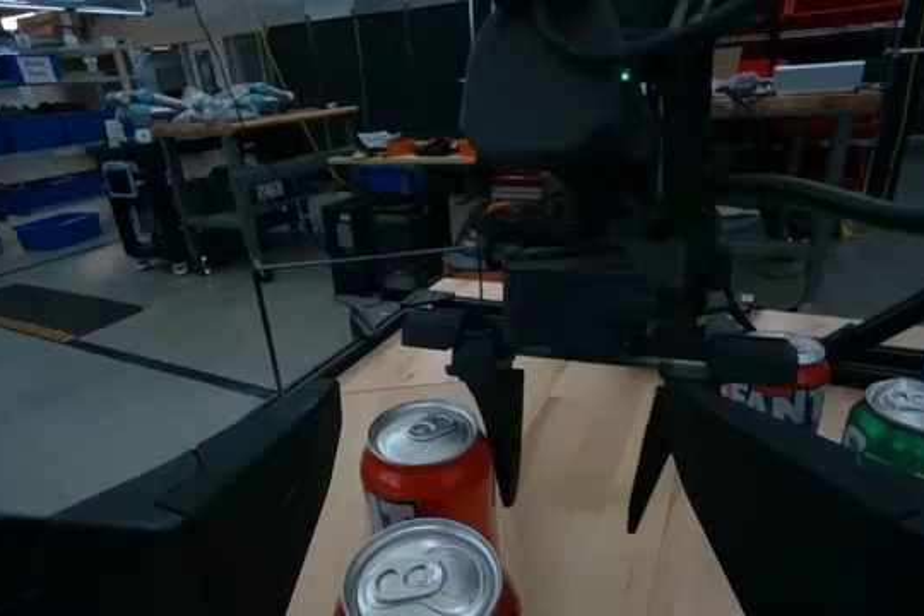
required gripper move to reach the green can near <912, 426> (cm):
right by 24.7, then down by 11.1, then forward by 17.4
claw alignment to the red cola can near <426, 572> (cm):
left by 2.1, then down by 9.3
axial distance tip to the red cola can near <426, 572> (cm):
5.1
